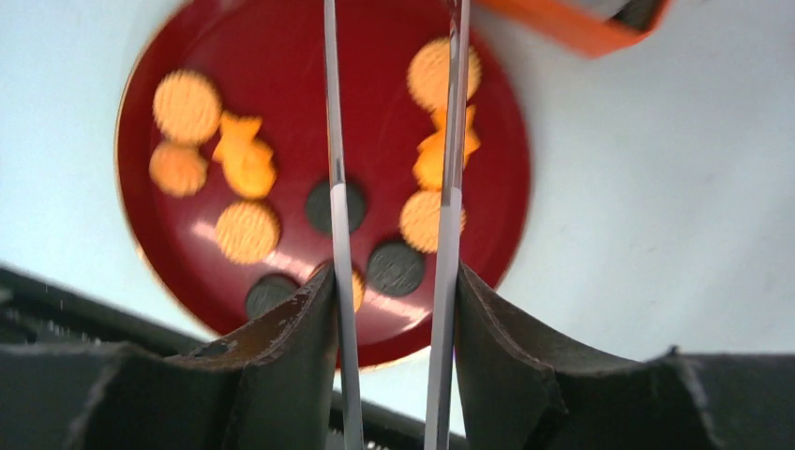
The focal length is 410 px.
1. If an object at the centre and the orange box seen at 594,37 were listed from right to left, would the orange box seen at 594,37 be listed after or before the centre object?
Before.
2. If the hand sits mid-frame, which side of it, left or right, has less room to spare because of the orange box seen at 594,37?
Right.
